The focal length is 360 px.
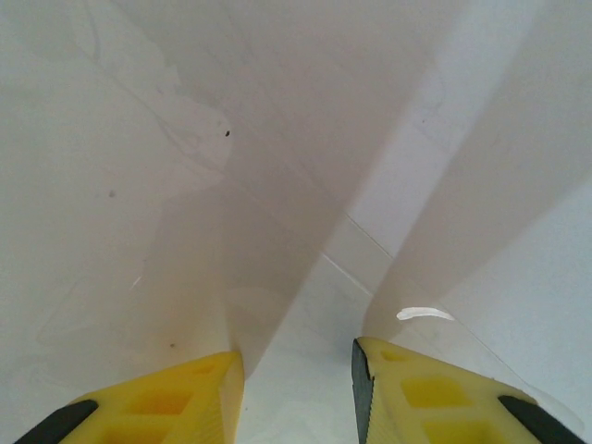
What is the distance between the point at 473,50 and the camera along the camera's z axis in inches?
2.81

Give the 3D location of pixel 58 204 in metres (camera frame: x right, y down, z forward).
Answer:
(-0.049, -0.004, 0.075)

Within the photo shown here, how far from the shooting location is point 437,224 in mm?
85

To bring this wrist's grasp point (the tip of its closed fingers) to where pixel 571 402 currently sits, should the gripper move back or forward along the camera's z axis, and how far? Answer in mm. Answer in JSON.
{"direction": "forward", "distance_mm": 18}

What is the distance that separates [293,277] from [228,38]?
0.052 meters

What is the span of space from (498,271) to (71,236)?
10.1 centimetres

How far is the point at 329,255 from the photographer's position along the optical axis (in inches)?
3.36

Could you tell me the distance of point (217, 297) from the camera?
0.087 meters

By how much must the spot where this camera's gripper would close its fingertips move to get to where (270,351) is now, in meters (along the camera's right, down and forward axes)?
(-0.007, -0.001, 0.001)

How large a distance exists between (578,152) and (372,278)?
0.179 ft

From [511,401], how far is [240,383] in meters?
0.059

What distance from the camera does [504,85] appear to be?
2.93 inches

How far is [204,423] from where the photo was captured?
0.061 meters

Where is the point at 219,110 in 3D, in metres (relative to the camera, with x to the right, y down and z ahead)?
(-0.014, -0.022, 0.071)

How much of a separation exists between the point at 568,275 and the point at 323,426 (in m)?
0.079

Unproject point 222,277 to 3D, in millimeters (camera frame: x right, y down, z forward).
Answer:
(-16, 13, 85)

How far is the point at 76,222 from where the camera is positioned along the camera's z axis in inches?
3.03

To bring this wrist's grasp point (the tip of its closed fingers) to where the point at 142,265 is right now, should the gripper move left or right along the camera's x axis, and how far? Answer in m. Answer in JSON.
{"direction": "left", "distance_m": 0.035}

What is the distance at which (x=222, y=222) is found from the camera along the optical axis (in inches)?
3.15

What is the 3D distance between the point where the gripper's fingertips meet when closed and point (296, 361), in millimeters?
3

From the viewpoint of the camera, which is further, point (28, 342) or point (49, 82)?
point (28, 342)

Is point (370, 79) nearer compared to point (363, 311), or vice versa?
point (370, 79)

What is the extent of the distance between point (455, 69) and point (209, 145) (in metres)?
0.052

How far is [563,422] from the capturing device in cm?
11.5
